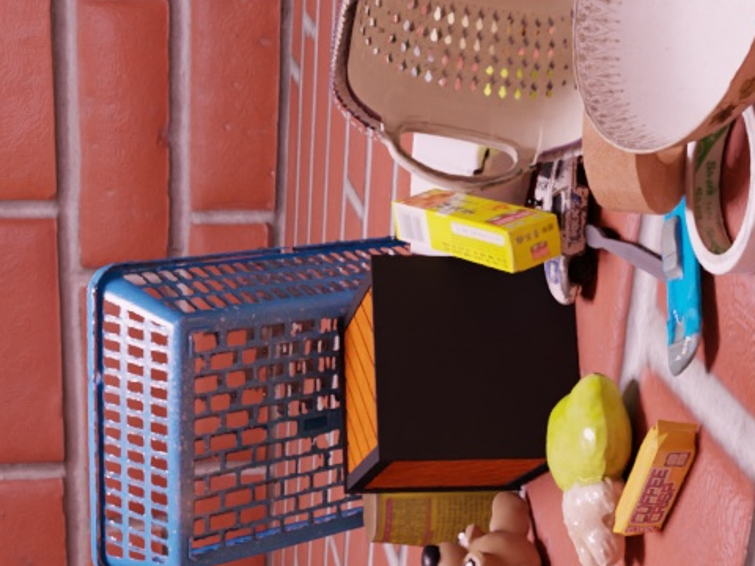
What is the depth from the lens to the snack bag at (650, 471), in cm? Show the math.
Opposite edges: (679, 421), (632, 536)
Actual size across the view ≈ 6.9 cm
Apparent size = √((679 − 632)² + (536 − 421)²) = 124 px
Focal length ≈ 1440 px
Distance from the camera = focal length × actual size ÷ apparent size = 1440 × 6.9 ÷ 124 = 80.1 cm
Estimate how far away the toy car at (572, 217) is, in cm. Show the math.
Opposite edges: (547, 152), (575, 301)
Actual size across the view ≈ 10.0 cm
Apparent size = √((575 − 547)² + (301 − 152)²) = 152 px
Distance from the camera = focal length × actual size ÷ apparent size = 1440 × 10.0 ÷ 152 = 94.7 cm
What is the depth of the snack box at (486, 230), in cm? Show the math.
Opposite edges: (391, 212), (561, 249)
Actual size across the view ≈ 11.7 cm
Apparent size = √((561 − 391)² + (249 − 212)²) = 174 px
Distance from the camera = focal length × actual size ÷ apparent size = 1440 × 11.7 ÷ 174 = 96.8 cm
